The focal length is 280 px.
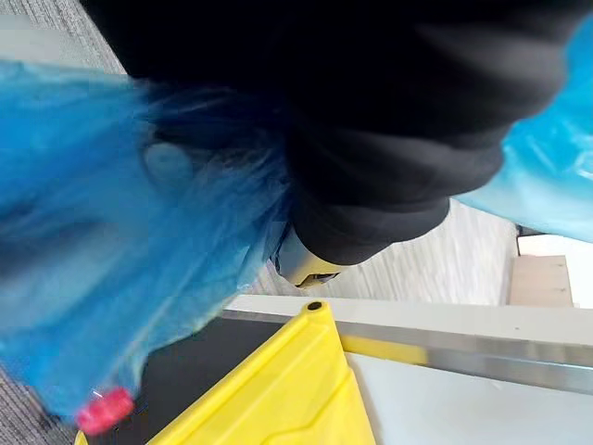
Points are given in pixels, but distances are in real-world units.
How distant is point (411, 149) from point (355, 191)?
0.020m

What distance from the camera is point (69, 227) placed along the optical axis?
0.114 m

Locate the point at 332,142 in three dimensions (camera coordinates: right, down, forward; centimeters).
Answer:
(0.8, -2.4, 7.6)

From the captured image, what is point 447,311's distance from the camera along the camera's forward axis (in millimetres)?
343

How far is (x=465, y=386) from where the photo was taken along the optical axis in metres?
0.326

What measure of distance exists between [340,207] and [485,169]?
0.130ft

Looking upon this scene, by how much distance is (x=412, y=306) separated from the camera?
1.216ft

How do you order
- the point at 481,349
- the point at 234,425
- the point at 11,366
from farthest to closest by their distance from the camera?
the point at 481,349 → the point at 234,425 → the point at 11,366

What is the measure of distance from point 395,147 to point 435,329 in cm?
32.6

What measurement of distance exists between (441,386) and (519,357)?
10.2cm

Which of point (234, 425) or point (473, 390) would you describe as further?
point (473, 390)

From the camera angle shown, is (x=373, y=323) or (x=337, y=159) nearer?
(x=337, y=159)

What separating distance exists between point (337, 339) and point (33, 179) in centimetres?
30.3

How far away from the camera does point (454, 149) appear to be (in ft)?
0.212

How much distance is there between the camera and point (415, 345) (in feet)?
1.124

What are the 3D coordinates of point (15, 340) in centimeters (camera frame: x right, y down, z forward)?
(-12.6, 4.8, 12.1)

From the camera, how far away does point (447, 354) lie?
32.4cm

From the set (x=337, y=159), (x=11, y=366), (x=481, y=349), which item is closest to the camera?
(x=337, y=159)

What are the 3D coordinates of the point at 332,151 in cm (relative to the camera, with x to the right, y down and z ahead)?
(0.8, -2.2, 7.7)

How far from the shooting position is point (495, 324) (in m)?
0.304

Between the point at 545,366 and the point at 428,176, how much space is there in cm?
31.6

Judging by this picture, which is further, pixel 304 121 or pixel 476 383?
pixel 476 383

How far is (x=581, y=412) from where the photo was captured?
26.0 centimetres
